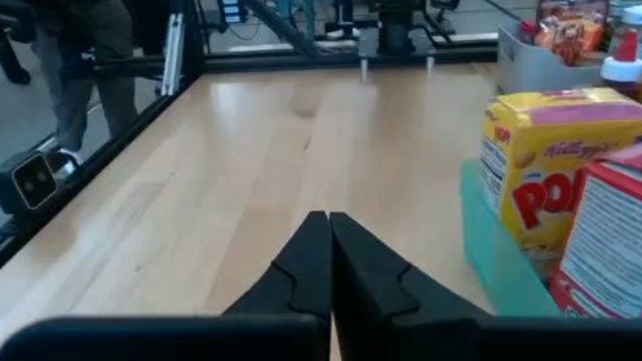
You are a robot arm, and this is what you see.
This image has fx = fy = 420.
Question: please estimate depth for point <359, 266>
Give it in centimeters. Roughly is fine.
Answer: 8

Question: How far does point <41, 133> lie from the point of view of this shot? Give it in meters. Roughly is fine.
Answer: 2.67

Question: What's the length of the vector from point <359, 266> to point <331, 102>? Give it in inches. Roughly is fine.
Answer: 21

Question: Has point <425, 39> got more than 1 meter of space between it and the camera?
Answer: no

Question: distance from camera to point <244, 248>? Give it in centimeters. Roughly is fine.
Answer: 34

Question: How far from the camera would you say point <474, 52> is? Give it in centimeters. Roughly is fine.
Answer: 70

